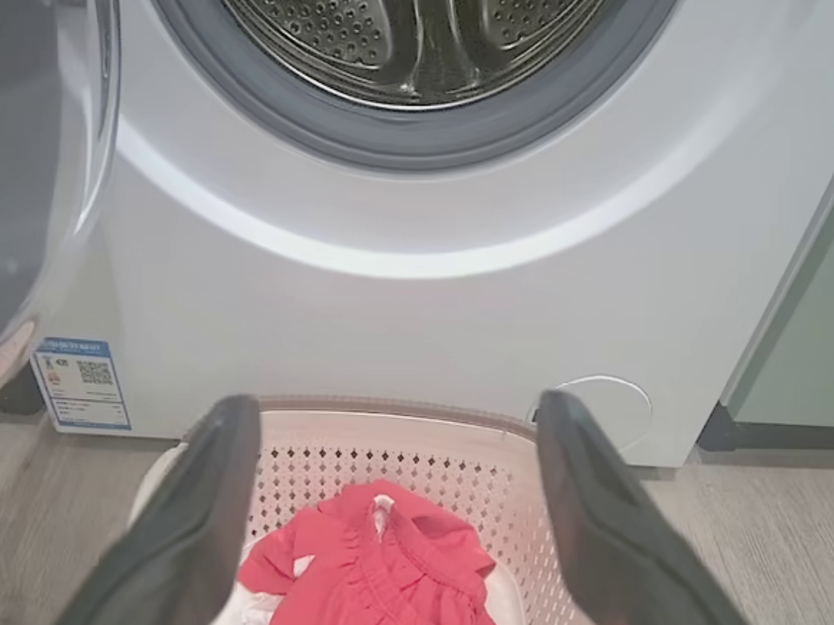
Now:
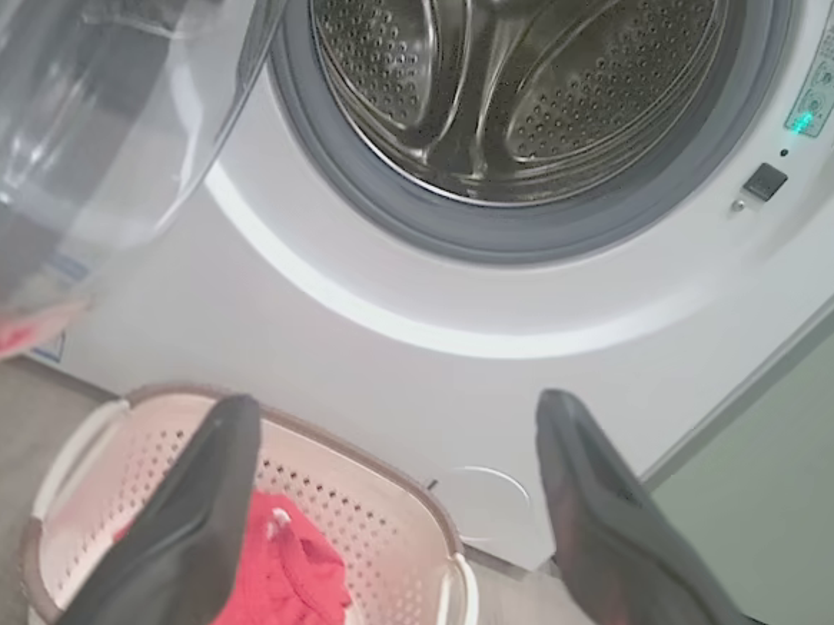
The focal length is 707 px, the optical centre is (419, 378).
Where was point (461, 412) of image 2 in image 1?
[533, 329]
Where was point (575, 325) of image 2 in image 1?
[618, 185]
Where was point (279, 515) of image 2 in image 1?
[382, 501]
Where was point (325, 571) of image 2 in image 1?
[452, 541]
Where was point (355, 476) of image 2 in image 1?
[446, 435]
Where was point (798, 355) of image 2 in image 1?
out of view
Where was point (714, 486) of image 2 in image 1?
out of view
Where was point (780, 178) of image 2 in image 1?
out of view
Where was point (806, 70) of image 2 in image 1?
out of view
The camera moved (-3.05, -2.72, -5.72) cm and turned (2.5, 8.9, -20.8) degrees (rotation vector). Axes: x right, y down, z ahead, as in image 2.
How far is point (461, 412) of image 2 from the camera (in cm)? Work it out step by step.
Match in image 1: (533, 329)
Lens distortion: small
Without the rotation = (533, 329) rotated by (-2.5, -8.9, 20.8) degrees = (429, 383)
Parallax in x = 429 - 461 = -32 px
Pixels from centre = 429 - 419 = 10 px
Depth = (focal length · move right - pixels from centre · move ahead) / parallax = (707 · (-3.05) - 10 · (-5.72)) / (-32) = (-2156.35 - (-57.2)) / (-32) = -2099.15 / (-32) = 65.6 cm
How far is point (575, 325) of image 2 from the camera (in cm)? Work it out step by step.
Match in image 1: (618, 185)
Lens distortion: small
Without the rotation = (618, 185) rotated by (-2.5, -8.9, 20.8) degrees = (552, 284)
Parallax in y = 284 - 325 = -41 px
Pixels from centre = 284 - 378 = -94 px
Depth = (focal length · move down - pixels from centre · move ahead) / parallax = (707 · (-2.72) - (-94) · (-5.72)) / (-41) = (-1923.04 - 537.68) / (-41) = -2460.72 / (-41) = 60.0 cm
